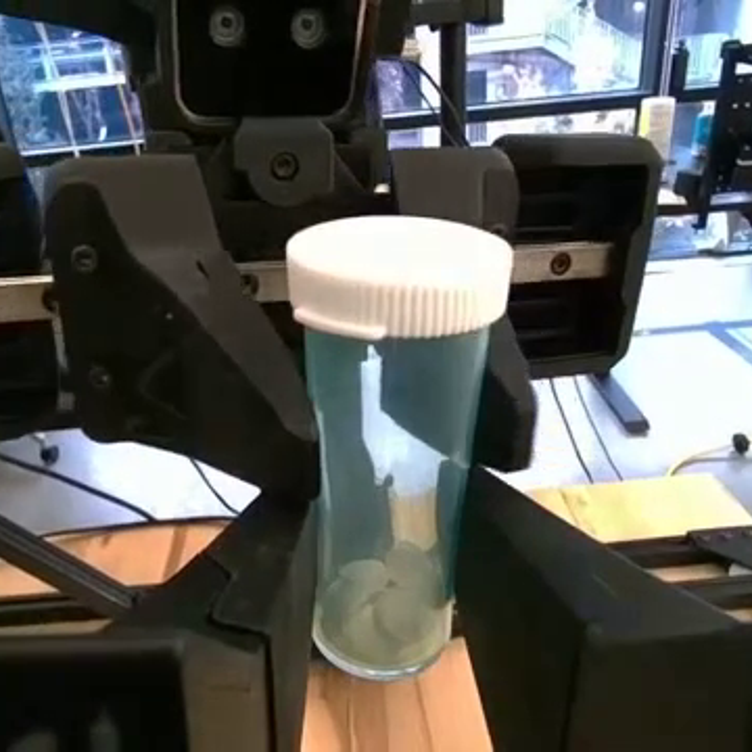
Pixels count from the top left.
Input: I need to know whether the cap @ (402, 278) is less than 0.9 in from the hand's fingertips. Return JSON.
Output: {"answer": false}
